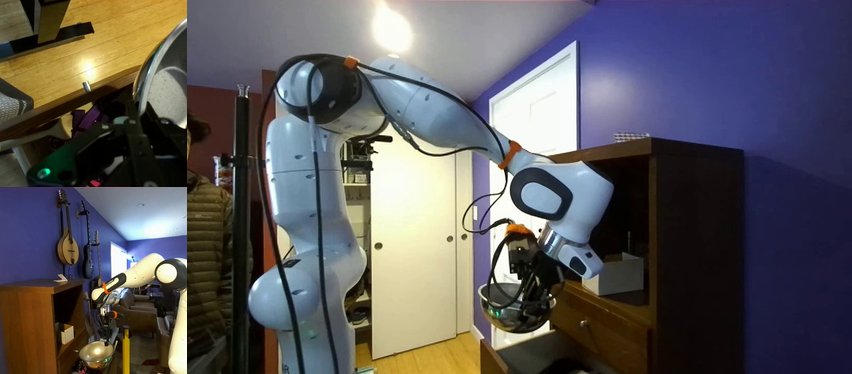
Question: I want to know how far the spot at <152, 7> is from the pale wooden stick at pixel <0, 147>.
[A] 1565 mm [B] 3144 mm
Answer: [A] 1565 mm

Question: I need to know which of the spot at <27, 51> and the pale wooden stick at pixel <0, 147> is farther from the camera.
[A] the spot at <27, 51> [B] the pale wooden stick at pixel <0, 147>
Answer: [A] the spot at <27, 51>

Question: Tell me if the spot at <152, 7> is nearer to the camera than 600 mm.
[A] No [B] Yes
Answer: [A] No

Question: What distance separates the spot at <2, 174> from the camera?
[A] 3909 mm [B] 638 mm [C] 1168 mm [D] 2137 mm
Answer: [C] 1168 mm

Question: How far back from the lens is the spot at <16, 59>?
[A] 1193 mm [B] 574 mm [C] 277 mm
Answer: [A] 1193 mm

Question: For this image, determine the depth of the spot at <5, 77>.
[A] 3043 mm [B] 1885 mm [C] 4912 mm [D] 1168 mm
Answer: [D] 1168 mm

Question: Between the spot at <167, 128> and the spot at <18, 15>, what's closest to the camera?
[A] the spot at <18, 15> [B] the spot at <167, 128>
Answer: [B] the spot at <167, 128>

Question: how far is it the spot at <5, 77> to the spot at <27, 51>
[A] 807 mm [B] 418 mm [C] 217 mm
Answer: [C] 217 mm

